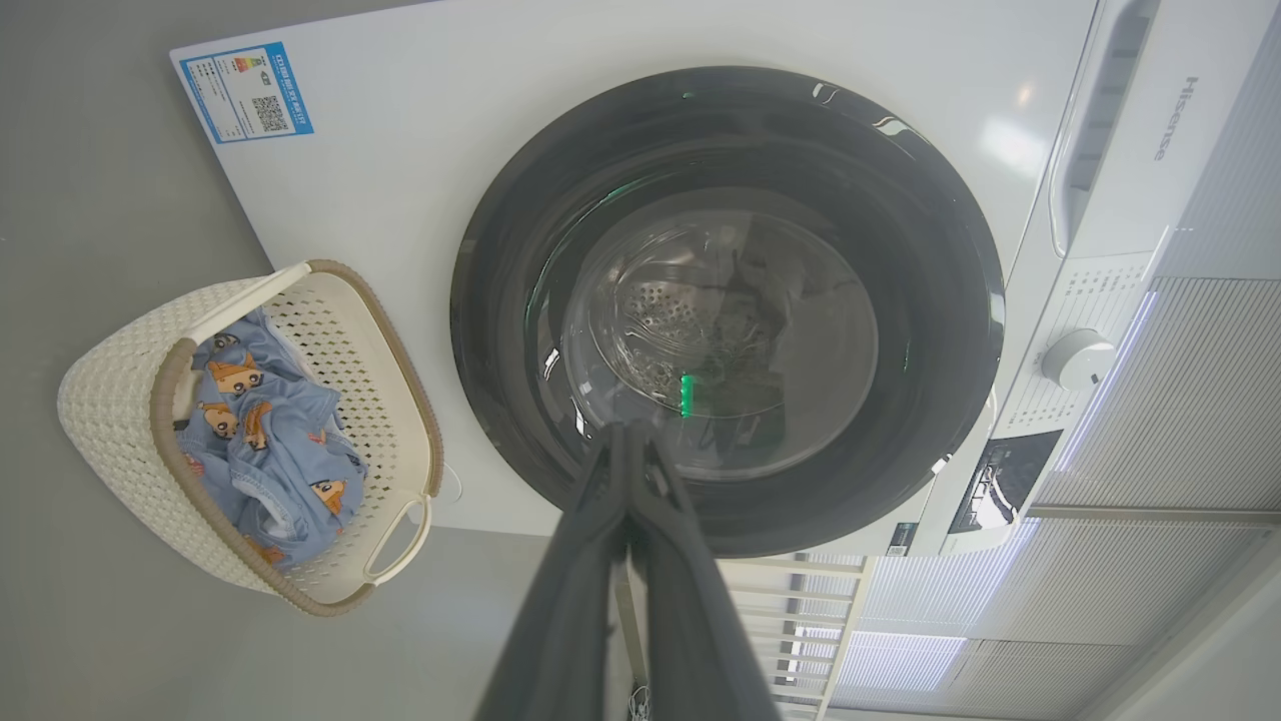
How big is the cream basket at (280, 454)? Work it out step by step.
True size ~ 29.5 cm
Edges: (177, 300), (370, 590)
Apparent size = sqrt((370 - 177)**2 + (590 - 300)**2) = 348 px
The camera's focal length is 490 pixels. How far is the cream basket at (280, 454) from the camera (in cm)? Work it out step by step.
Distance = focal length * true size / apparent size = 490 * 29.5 / 348 = 41.5 cm
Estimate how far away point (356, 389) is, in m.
0.521
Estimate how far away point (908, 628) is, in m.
1.838
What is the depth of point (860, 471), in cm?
47.6
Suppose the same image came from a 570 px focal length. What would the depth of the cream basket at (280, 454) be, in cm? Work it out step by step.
Distance = focal length * true size / apparent size = 570 * 29.5 / 348 = 48.3 cm
